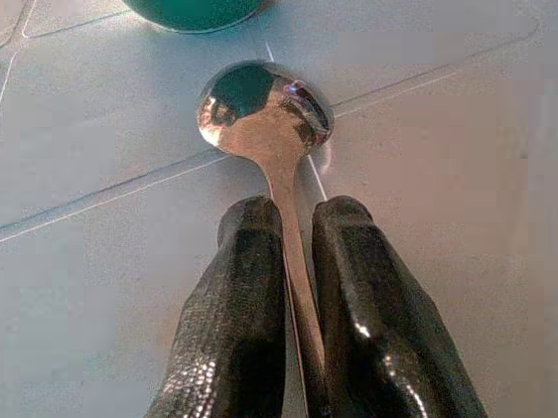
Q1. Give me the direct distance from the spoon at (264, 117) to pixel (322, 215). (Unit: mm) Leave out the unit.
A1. 46

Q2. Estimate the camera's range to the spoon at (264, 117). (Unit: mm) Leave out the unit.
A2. 127

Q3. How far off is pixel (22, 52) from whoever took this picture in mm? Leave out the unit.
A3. 175

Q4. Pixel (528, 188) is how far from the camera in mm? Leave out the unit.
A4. 108

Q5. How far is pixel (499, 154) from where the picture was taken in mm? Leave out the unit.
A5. 115

